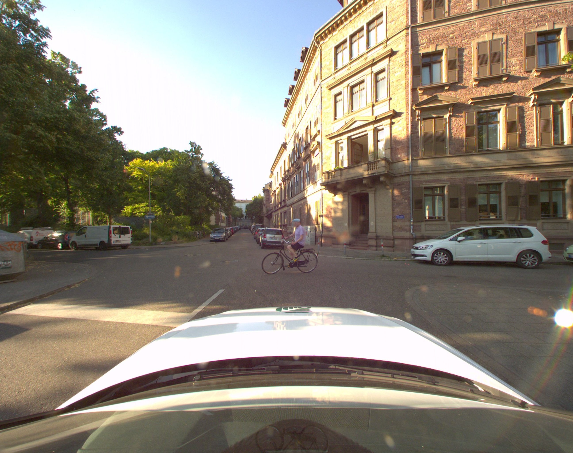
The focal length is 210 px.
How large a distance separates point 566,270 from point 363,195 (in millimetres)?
10289

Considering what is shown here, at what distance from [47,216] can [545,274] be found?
138 feet

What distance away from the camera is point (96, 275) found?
7.43 metres

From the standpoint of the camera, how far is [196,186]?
32.8 metres

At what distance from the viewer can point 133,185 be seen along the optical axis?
125ft

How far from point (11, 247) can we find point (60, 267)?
129 inches

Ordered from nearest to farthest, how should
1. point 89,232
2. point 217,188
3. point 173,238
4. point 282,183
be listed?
point 89,232
point 173,238
point 217,188
point 282,183

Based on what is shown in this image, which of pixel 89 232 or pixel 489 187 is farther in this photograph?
pixel 89 232

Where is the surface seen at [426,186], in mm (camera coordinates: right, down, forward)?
(7971, -2231, 12514)

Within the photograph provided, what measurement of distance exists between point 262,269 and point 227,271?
1.18 meters

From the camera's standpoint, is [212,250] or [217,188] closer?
[212,250]

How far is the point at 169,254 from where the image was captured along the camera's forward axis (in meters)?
12.8

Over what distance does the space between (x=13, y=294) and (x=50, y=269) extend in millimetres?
5001

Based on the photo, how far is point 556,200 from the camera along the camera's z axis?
37.9 ft

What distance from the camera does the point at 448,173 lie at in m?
12.1

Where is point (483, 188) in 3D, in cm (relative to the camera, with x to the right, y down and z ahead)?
(1115, -208, 1238)

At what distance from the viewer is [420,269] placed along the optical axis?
7.70 m

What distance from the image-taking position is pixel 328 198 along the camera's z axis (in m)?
16.8

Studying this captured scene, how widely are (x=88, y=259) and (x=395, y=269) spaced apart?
48.5ft

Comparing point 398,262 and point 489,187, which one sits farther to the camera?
point 489,187

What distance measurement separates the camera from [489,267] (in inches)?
316

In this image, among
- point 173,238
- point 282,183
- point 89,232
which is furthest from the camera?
point 282,183

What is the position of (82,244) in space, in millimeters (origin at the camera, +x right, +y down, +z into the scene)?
(-16571, 1522, 17076)
